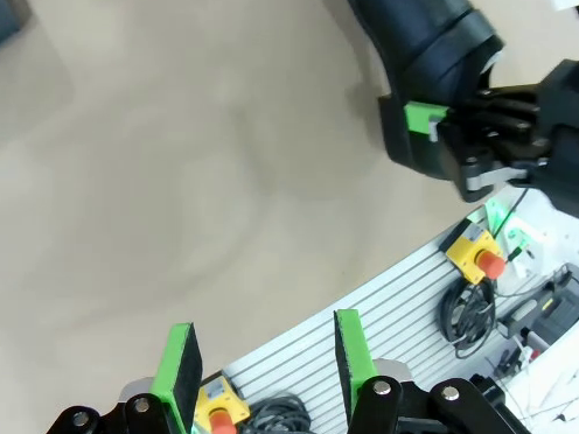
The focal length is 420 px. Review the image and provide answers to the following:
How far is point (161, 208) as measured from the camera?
0.362 metres

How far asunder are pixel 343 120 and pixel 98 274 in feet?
0.891

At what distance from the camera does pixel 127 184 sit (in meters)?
0.344

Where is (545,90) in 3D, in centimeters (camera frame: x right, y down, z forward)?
(14.4, -7.1, 20.0)

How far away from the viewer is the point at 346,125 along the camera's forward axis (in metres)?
0.392

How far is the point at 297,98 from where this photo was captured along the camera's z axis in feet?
1.202

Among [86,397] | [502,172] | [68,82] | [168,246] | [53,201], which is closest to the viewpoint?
[502,172]

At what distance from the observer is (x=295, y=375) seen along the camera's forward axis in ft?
2.265

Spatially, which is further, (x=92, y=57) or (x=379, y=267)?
(x=379, y=267)

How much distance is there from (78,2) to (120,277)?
246 mm

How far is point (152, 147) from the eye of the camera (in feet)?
1.113

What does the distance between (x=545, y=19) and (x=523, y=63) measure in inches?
3.00

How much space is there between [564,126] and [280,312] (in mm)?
337

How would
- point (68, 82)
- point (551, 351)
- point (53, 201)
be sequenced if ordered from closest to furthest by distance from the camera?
1. point (68, 82)
2. point (53, 201)
3. point (551, 351)

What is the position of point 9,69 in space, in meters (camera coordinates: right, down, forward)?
(-0.220, -0.119, 0.271)

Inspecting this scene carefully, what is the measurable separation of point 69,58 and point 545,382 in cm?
111.0

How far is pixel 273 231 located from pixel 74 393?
0.291m

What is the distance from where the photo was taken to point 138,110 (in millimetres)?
323

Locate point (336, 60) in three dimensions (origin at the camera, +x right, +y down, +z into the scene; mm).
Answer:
(44, -142, 364)

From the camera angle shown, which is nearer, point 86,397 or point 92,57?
point 92,57

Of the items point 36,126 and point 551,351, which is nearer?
point 36,126

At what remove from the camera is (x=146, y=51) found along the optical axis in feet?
1.009

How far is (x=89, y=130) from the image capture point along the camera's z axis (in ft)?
1.033
